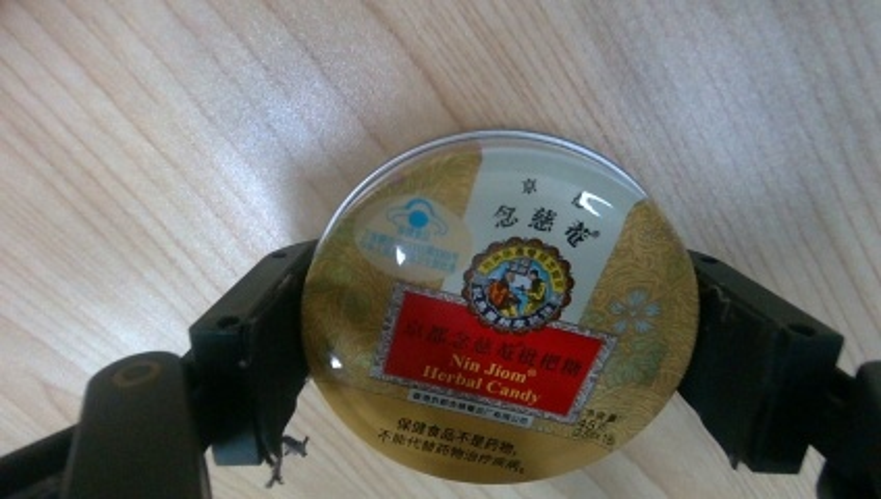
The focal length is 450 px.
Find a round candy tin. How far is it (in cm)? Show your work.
Pixel: (499, 300)
Endpoints: (304, 306), (697, 306)
Size in the image = 697 - 304 = 393 px
True size ~ 6.4 cm
Depth = focal length * true size / size in the image = 450 * 6.4 / 393 = 7.3 cm
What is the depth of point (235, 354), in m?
0.06
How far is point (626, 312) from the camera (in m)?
0.07
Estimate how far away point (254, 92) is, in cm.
8.7
